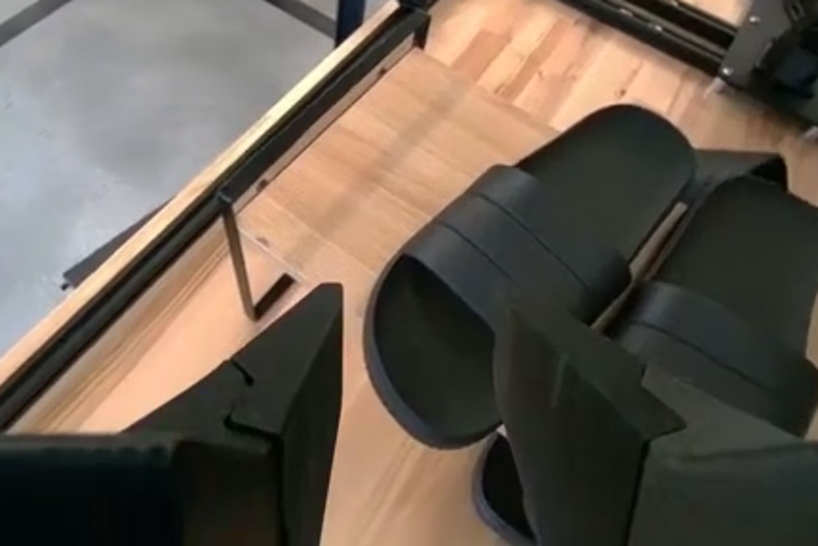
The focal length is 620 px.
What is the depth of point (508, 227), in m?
0.312
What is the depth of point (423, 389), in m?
0.296
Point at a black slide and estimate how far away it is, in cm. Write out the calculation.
Pixel: (546, 229)
Edges: (455, 199), (587, 323)
Size in the image = √((587 - 455)² + (323 - 199)²) = 181 px
Physical size ≈ 9.1 cm
Distance from the camera = focal length · physical size / size in the image = 620 · 9.1 / 181 = 31.2 cm
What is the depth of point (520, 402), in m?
0.090
